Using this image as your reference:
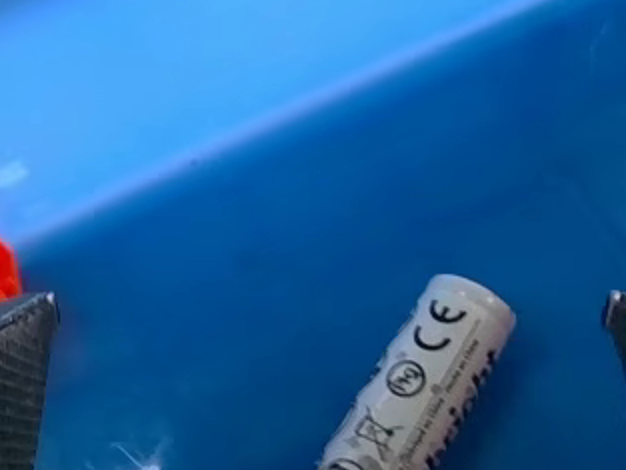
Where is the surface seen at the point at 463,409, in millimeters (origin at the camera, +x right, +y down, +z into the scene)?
(23, 28, 127)

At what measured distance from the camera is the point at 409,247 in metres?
0.149

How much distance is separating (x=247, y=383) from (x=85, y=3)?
7.0cm

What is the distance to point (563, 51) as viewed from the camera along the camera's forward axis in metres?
0.162

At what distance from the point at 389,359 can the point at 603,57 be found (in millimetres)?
76

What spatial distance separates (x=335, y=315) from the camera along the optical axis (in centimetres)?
14.5

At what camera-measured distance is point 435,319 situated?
0.129 metres

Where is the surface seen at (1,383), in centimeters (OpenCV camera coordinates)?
(-3.2, 1.5, 7.8)

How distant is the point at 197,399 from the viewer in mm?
140

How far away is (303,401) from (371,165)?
0.158ft

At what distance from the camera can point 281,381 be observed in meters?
0.141

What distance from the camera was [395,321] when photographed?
0.470ft

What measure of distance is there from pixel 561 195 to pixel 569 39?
3.4cm

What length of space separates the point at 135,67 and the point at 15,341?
62 mm

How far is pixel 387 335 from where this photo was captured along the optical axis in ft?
0.466

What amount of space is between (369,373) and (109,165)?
62 mm

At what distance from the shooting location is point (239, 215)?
0.155 m

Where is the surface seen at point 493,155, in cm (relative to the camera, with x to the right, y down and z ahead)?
(3.3, -1.5, 15.5)
